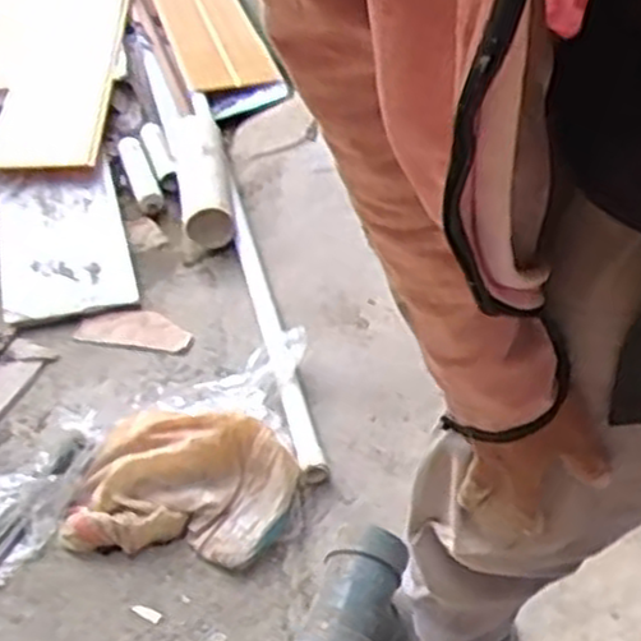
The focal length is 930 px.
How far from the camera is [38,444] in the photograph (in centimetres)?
139.3

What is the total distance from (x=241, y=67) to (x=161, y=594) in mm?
1620

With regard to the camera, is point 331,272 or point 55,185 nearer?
point 331,272

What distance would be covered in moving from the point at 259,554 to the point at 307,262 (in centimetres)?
60.6

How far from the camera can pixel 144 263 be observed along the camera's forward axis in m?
1.748

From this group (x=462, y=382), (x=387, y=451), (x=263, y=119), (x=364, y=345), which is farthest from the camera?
(x=263, y=119)

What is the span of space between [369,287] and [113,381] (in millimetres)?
445

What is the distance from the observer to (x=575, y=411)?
0.524 m

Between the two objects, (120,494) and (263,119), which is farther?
(263,119)

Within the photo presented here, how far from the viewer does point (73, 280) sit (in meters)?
1.669

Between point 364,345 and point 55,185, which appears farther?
point 55,185

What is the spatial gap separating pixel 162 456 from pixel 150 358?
0.309m

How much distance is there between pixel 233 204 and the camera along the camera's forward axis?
180.7 cm

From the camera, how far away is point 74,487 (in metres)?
1.281

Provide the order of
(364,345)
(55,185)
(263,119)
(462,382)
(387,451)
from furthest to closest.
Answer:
(263,119)
(55,185)
(364,345)
(387,451)
(462,382)

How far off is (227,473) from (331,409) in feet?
0.684

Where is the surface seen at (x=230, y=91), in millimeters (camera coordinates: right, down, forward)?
(-214, -553, 2340)

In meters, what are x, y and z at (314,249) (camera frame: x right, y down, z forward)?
(-0.009, -0.125, 1.676)

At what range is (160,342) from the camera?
1578 mm

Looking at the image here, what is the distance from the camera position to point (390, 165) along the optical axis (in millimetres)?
416

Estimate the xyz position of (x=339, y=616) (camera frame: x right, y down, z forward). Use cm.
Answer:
(1.9, 31.1, 96.6)

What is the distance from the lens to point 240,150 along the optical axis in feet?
6.746

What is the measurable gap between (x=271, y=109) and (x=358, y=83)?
1.870 m
